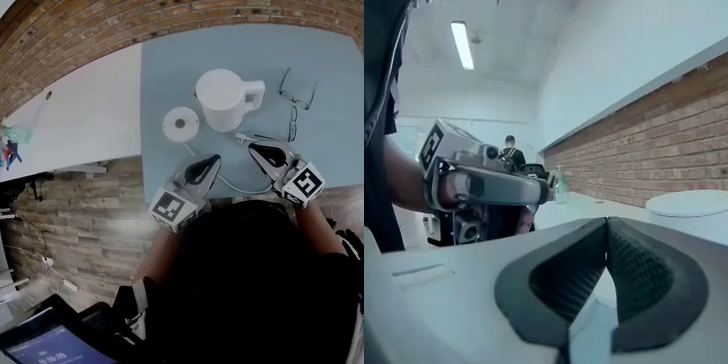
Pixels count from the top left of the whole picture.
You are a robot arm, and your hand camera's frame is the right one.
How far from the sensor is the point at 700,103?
0.475 m

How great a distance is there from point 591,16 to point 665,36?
1.078 m

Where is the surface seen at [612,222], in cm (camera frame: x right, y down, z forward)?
(4.0, 2.7, 10.7)

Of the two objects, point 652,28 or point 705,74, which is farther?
point 652,28

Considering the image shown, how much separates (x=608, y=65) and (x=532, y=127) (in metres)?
3.048

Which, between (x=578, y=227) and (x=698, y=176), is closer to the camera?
(x=578, y=227)

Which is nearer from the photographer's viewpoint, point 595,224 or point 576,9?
point 595,224

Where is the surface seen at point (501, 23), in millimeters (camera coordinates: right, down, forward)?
(-851, -2184, 1995)

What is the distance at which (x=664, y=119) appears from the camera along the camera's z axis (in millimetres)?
703

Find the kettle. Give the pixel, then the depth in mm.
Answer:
[720, 221], 132 mm

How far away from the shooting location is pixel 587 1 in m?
1.138

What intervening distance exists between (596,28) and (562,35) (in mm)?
1283

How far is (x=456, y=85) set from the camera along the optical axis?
3.499 m

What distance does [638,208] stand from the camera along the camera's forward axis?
0.951 meters

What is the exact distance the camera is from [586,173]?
5.717ft

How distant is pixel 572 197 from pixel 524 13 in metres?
2.452

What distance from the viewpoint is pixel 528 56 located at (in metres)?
2.766

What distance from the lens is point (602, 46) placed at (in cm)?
96.5
